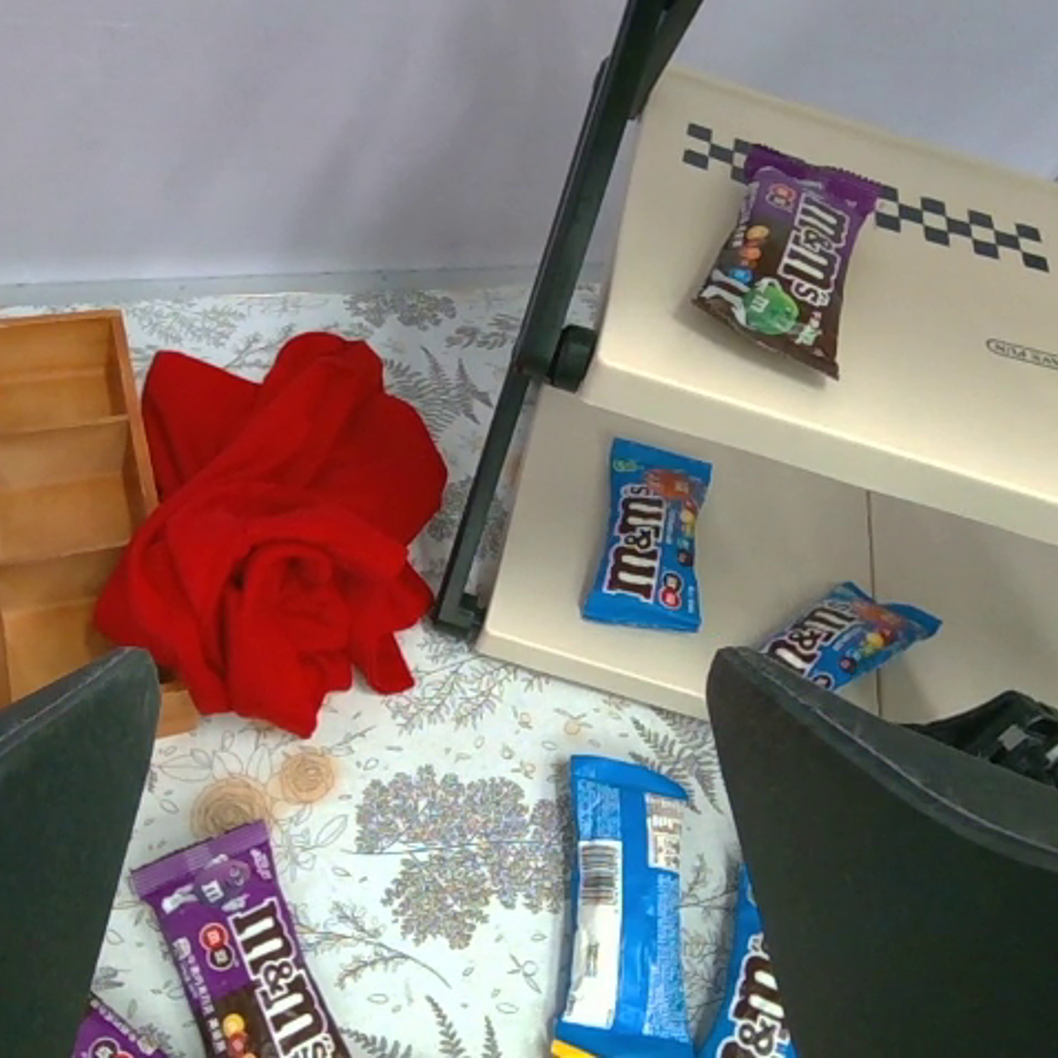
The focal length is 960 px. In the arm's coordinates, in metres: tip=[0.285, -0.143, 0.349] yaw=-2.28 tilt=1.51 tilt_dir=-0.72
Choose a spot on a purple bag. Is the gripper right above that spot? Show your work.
Purple bag: at (209, 890)
Where the gripper would land: (305, 1017)
Gap right in the picture ≈ -0.048 m
Gap up in the picture ≈ 0.050 m
Picture right, in the arm's axes = (cos(yaw), sin(yaw)) = (cos(-2.28), sin(-2.28)) = (-0.651, -0.759)
Picture up, in the arm's axes = (-sin(yaw), cos(yaw)) = (0.759, -0.651)
Move = gap right × picture right + gap up × picture up = -0.048 × (-0.651, -0.759) + 0.050 × (0.759, -0.651) = (0.069, 0.004) m
Goal = tip + move = (0.285, -0.143) + (0.069, 0.004) = (0.354, -0.139) m
Distance to move = √(0.069² + 0.004²) = 0.069 m
Lined up (within 0.02 m)? 0.069 ≥ 0.02, so no
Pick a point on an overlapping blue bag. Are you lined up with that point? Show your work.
Overlapping blue bag: at (749, 1019)
Where the gripper would land: (305, 1017)
Gap right in the picture ≈ 0.201 m
Gap up in the picture ≈ 0.005 m
Picture right, in the arm's axes = (cos(yaw), sin(yaw)) = (cos(-2.28), sin(-2.28)) = (-0.651, -0.759)
Picture up, in the arm's axes = (-sin(yaw), cos(yaw)) = (0.759, -0.651)
Move = gap right × picture right + gap up × picture up = 0.201 × (-0.651, -0.759) + 0.005 × (0.759, -0.651) = (-0.127, -0.156) m
Goal = tip + move = (0.285, -0.143) + (-0.127, -0.156) = (0.158, -0.299) m
Distance to move = √((-0.127)² + (-0.156)²) = 0.201 m
Lined up (within 0.02 m)? 0.201 ≥ 0.02, so no
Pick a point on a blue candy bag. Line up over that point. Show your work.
Blue candy bag: at (645, 594)
Where the gripper would land: (305, 1017)
Gap right in the picture ≈ 0.165 m
Gap up in the picture ≈ 0.214 m
Picture right, in the arm's axes = (cos(yaw), sin(yaw)) = (cos(-2.28), sin(-2.28)) = (-0.651, -0.759)
Picture up, in the arm's axes = (-sin(yaw), cos(yaw)) = (0.759, -0.651)
Move = gap right × picture right + gap up × picture up = 0.165 × (-0.651, -0.759) + 0.214 × (0.759, -0.651) = (0.055, -0.265) m
Goal = tip + move = (0.285, -0.143) + (0.055, -0.265) = (0.340, -0.408) m
Distance to move = √(0.055² + (-0.265)²) = 0.271 m
Lined up before moving (within 0.02 m)? 0.271 ≥ 0.02, so no
